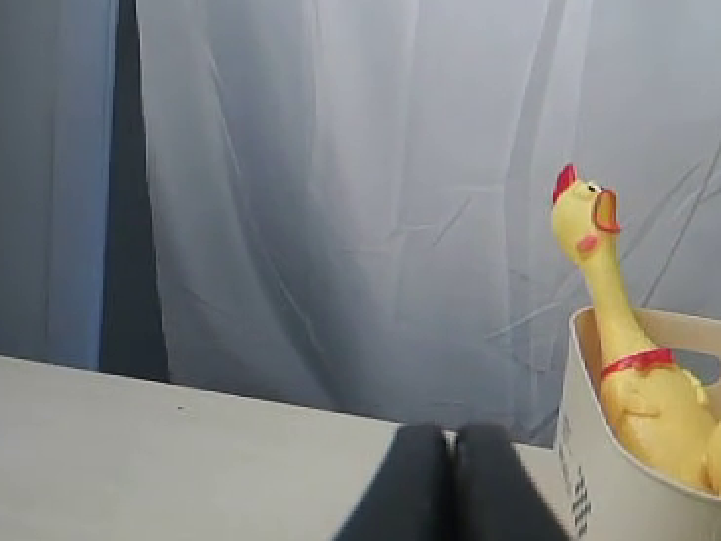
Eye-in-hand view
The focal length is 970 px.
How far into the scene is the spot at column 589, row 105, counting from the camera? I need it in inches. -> Close to 31.9 in.
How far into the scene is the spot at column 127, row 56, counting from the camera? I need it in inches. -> Close to 40.6 in.
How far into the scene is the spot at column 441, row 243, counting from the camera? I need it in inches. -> Close to 35.2 in.
